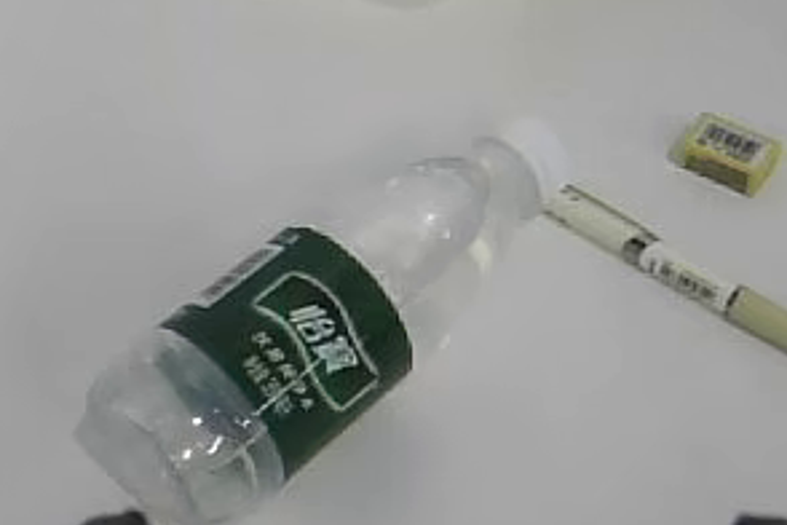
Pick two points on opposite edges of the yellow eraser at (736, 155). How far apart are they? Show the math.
True span ≈ 3.3 cm
Opposite edges: (686, 133), (772, 172)
Span in pixels = sqrt((772 - 686)^2 + (172 - 133)^2) = 94 px
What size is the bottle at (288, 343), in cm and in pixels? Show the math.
True span ≈ 17.5 cm
Opposite edges: (125, 489), (535, 124)
Span in pixels = sqrt((535 - 125)^2 + (489 - 124)^2) = 549 px
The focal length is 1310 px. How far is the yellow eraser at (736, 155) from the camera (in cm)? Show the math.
Depth = focal length * true span / span in pixels = 1310 * 3.3 / 94 = 46.0 cm
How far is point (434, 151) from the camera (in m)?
0.493
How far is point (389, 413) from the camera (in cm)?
41.6
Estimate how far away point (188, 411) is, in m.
0.359
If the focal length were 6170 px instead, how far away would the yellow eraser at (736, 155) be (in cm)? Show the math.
Depth = focal length * true span / span in pixels = 6170 * 3.3 / 94 = 216.6 cm
